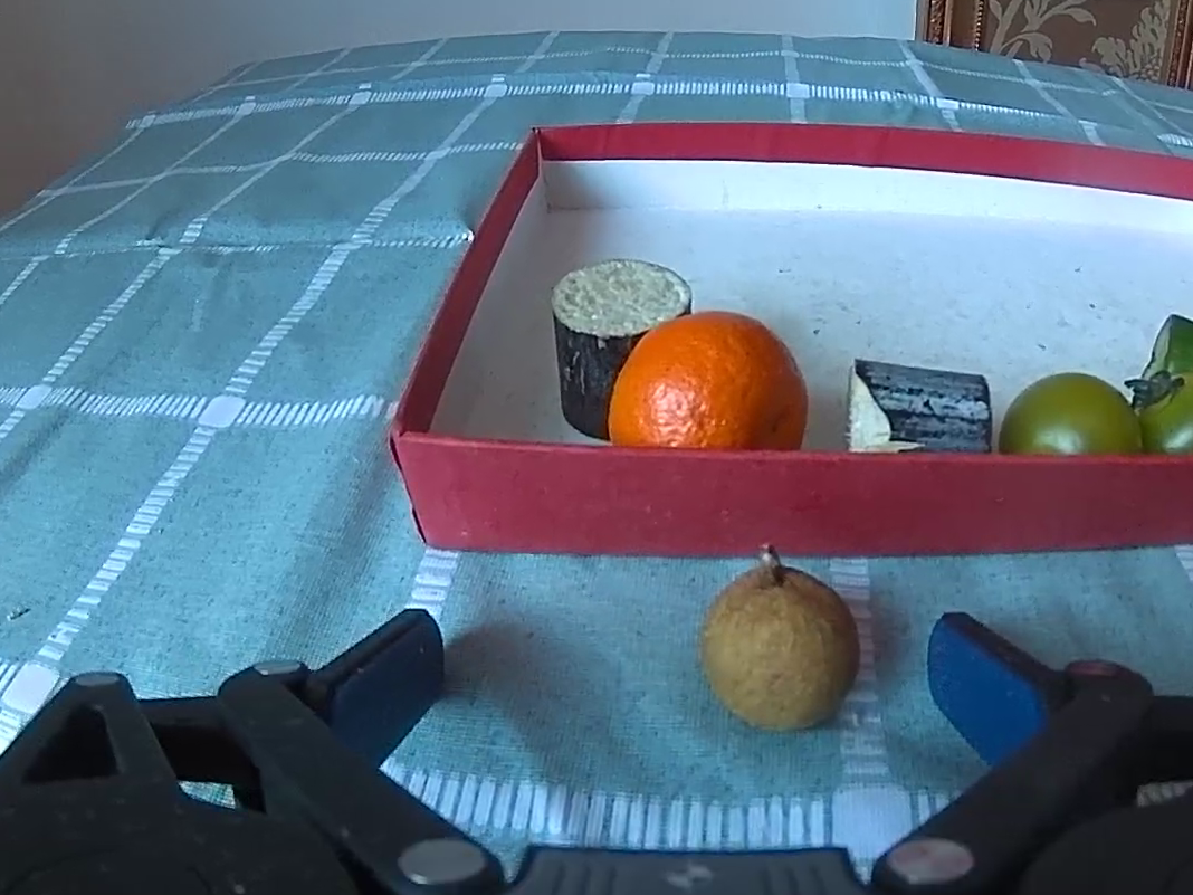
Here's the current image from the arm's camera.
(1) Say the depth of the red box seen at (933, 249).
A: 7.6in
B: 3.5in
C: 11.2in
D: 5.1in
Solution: C
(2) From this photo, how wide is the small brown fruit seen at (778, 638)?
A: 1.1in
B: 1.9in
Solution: A
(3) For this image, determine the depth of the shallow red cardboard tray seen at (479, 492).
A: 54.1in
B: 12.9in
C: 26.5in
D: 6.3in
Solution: D
